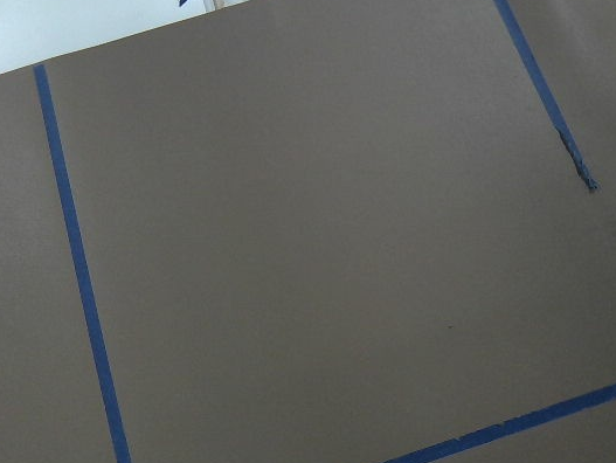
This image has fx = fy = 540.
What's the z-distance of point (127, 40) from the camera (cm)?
Roughly 47.7cm from the viewpoint.
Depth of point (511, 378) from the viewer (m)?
It's 0.399m away.
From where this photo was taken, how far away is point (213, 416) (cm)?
Around 39.8cm.
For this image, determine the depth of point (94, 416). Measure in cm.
Roughly 39.9cm from the viewpoint.
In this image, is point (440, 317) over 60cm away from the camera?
No.
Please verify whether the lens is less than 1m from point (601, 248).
Yes.
